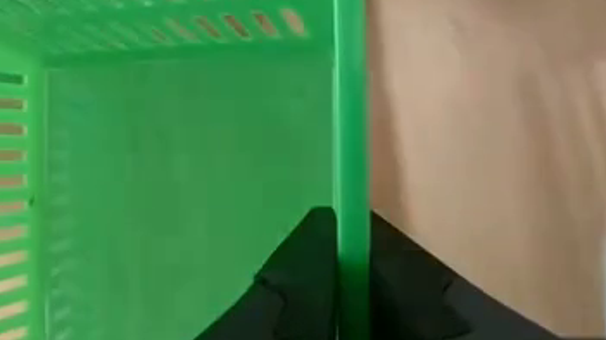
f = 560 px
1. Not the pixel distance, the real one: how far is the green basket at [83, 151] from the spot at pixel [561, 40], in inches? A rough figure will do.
8 inches
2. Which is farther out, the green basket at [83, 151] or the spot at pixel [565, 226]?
The spot at pixel [565, 226]
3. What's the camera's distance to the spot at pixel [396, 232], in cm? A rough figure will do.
9 centimetres
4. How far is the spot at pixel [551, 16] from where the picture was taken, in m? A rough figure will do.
0.23 metres
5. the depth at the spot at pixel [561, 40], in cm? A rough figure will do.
23 centimetres
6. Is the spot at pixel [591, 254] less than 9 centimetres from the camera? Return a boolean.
False
